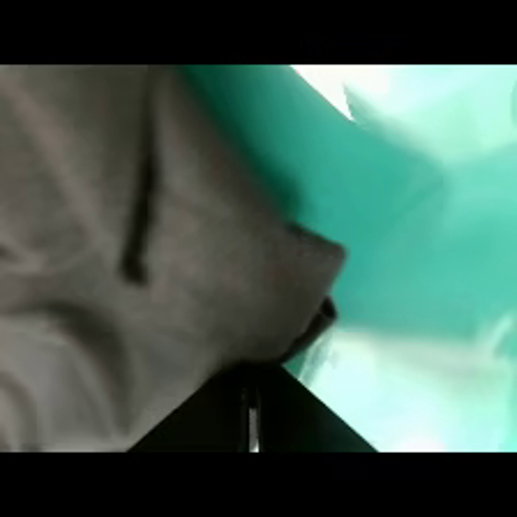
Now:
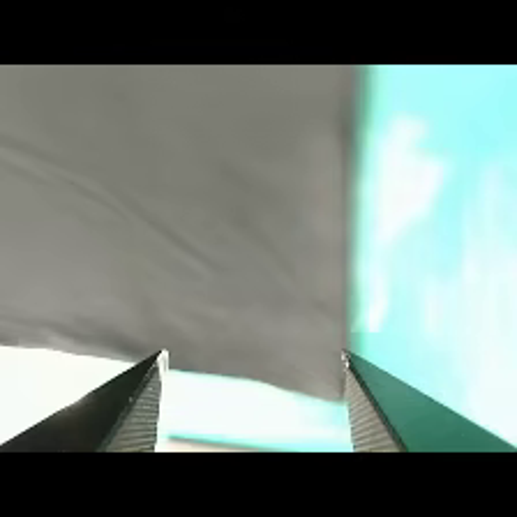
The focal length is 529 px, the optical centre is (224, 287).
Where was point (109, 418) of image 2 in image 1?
on the gripper
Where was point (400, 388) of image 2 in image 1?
on the gripper
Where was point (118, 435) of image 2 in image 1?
on the gripper
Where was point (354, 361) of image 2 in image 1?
on the gripper
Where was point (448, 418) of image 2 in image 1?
on the gripper
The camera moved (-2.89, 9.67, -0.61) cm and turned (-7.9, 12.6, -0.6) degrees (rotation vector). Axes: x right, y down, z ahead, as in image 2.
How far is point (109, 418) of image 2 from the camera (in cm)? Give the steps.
Same point in image 1: it moves with the camera, so can't triangulate
Depth ≈ 12.1 cm
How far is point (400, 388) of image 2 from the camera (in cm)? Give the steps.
Same point in image 1: it moves with the camera, so can't triangulate
Depth ≈ 13.3 cm
